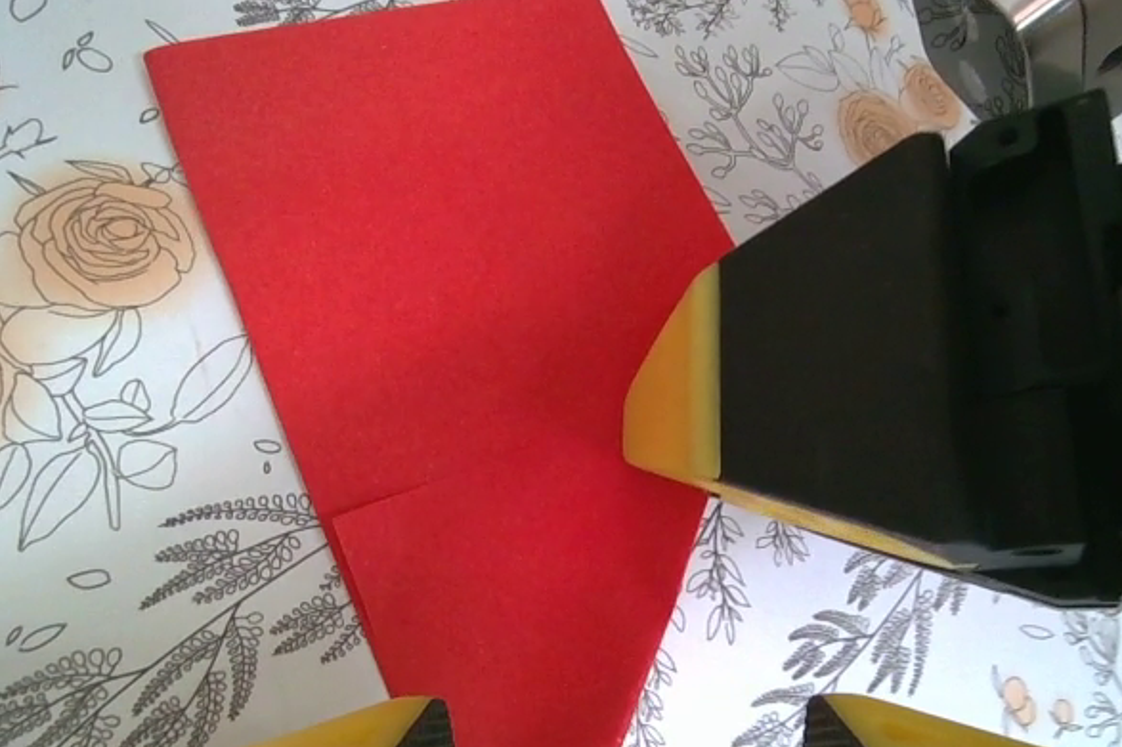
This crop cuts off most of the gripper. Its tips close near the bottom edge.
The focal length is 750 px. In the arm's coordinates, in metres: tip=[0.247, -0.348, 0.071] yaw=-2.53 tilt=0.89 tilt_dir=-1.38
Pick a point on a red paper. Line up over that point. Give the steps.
Red paper: at (461, 220)
Where the gripper would land: (497, 726)
Gap right in the image ~ -0.014 m
Gap up in the image ~ 0.105 m
Image right, in the arm's axes = (cos(yaw), sin(yaw)) = (cos(-2.53), sin(-2.53)) = (-0.819, -0.574)
Image up, in the arm's axes = (-sin(yaw), cos(yaw)) = (0.574, -0.819)
Move = gap right * image right + gap up * image up = -0.014 * (-0.819, -0.574) + 0.105 * (0.574, -0.819) = (0.072, -0.078) m
Target = tip + move = (0.247, -0.348) + (0.072, -0.078) = (0.319, -0.426) m
Distance to move = sqrt(0.072**2 + (-0.078)**2) = 0.106 m
Lined up to begin with (within 0.02 m)? 0.106 >= 0.02, so no
